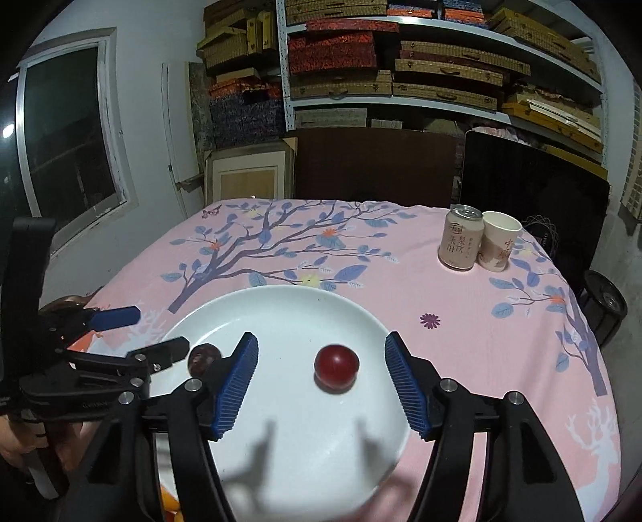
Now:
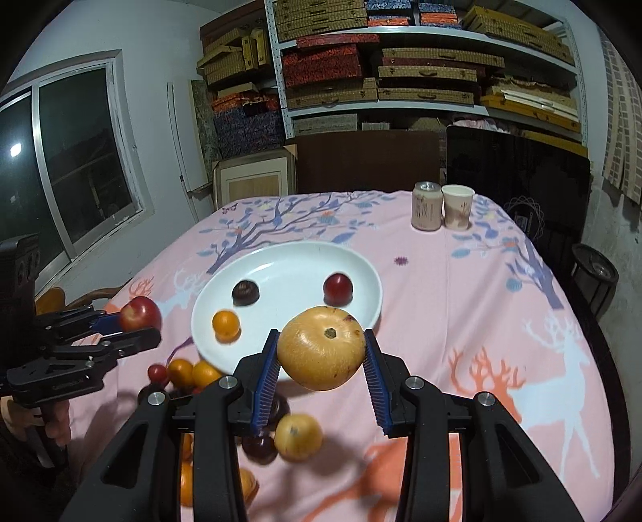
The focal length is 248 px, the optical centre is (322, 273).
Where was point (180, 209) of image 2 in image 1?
[167, 201]
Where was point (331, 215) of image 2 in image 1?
[334, 235]
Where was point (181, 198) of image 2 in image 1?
[169, 189]
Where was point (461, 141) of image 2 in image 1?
[481, 149]
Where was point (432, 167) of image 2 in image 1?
[446, 174]
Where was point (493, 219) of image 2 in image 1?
[531, 256]
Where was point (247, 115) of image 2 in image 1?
[246, 102]
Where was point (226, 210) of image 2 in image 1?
[206, 214]
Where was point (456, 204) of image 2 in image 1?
[499, 239]
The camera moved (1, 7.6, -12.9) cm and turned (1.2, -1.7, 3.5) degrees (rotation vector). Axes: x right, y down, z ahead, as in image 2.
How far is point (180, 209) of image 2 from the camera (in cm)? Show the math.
Match in image 1: (167, 201)
Lens distortion: too large to triangulate
Depth by eye ~ 141.6 cm
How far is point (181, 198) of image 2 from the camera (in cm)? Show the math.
Match in image 1: (169, 189)
Lens distortion: too large to triangulate
Depth by eye ~ 140.7 cm
